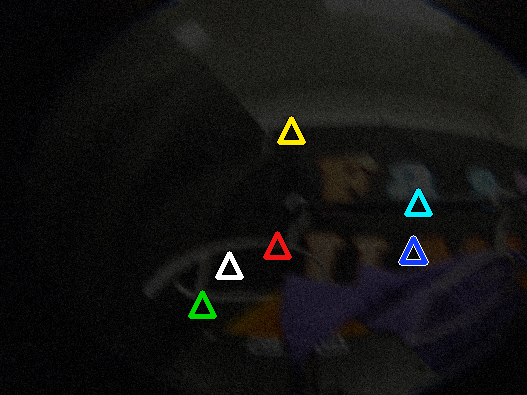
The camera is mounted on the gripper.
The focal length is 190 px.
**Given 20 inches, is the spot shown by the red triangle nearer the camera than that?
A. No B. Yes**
B.

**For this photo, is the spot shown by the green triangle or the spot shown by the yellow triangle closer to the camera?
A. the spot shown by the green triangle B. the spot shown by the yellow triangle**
A.

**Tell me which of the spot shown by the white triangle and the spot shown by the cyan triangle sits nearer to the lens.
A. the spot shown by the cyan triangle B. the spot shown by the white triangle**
A.

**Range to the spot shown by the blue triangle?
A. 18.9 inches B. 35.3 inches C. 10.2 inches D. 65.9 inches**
A.

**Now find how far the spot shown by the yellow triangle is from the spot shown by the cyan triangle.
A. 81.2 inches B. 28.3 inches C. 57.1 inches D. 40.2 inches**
D.

